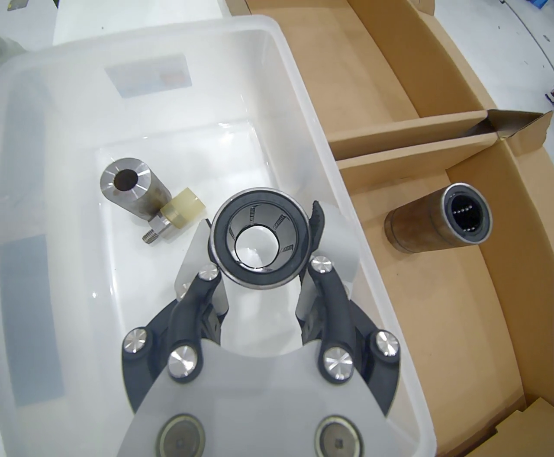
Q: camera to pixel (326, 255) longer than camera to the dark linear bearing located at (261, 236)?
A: no
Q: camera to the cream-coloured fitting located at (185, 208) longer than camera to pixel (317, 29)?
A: no
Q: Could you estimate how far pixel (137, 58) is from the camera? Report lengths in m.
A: 0.144 m
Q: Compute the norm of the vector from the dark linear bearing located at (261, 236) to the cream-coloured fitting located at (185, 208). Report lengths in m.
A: 0.073 m
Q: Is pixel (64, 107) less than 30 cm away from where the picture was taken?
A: yes
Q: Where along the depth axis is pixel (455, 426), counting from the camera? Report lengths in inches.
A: 7.1 in
